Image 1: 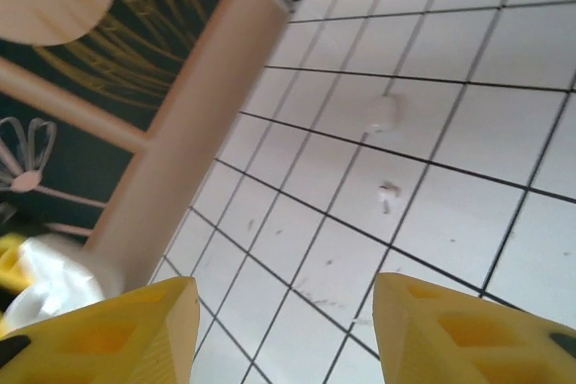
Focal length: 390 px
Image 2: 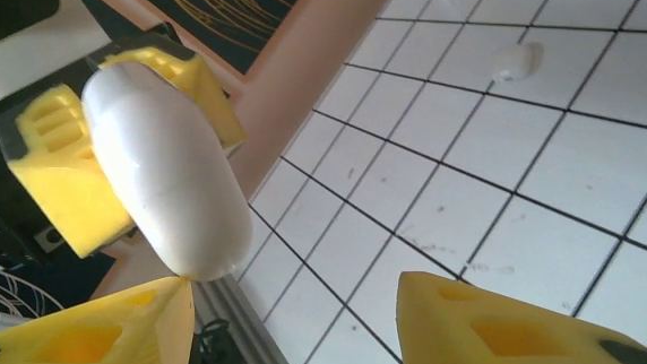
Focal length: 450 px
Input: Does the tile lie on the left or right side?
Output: right
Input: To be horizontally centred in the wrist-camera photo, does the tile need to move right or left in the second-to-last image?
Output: left
